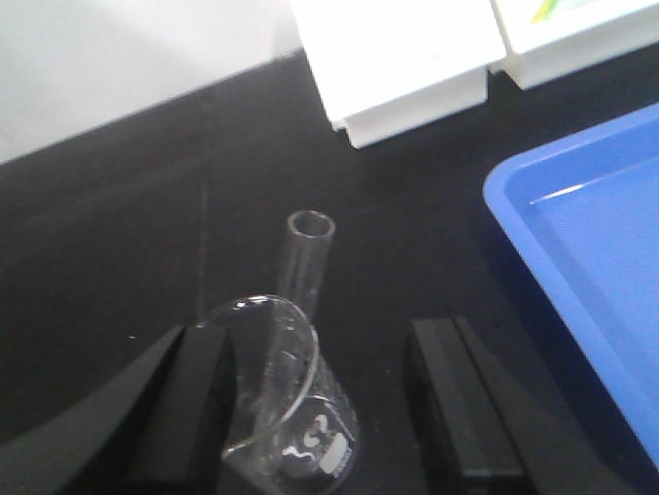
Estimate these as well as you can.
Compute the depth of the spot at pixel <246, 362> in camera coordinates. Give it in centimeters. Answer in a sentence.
The estimated depth of the spot at pixel <246, 362> from the camera is 27.0 centimeters.
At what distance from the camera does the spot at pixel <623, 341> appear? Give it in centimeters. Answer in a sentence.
The range from the camera to the spot at pixel <623, 341> is 28.0 centimeters.
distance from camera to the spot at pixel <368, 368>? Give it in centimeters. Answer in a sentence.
The spot at pixel <368, 368> is at a depth of 32.2 centimeters.
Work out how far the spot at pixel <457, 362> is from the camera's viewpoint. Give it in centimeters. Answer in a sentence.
Measured from the camera, the spot at pixel <457, 362> is 9.7 centimeters away.
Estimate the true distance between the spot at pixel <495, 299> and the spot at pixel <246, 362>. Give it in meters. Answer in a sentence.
The distance of the spot at pixel <495, 299> from the spot at pixel <246, 362> is about 0.163 meters.
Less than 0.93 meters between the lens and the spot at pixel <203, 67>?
Yep
